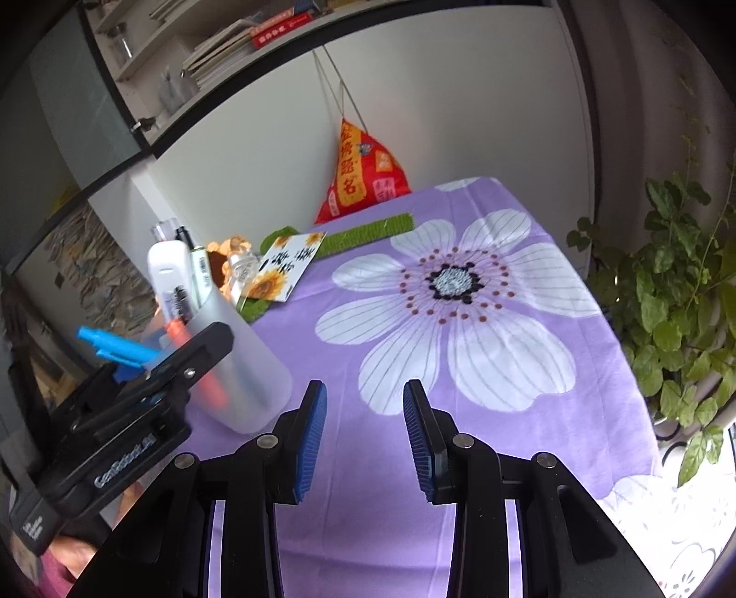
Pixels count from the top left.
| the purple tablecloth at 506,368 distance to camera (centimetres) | 17 |
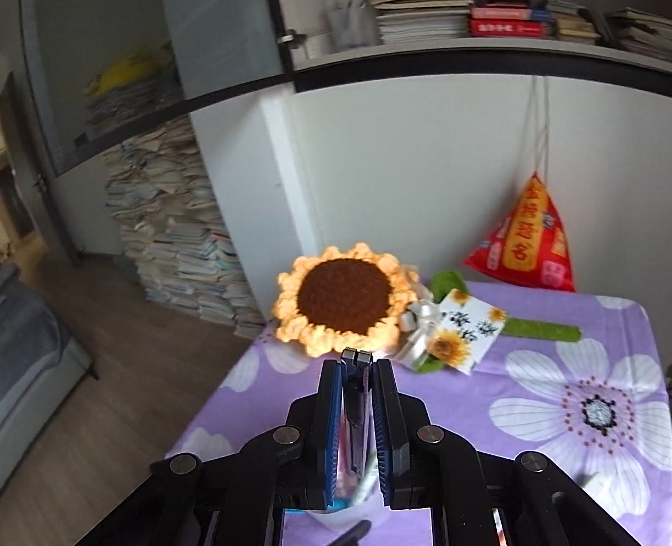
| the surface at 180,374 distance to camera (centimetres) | 118 |
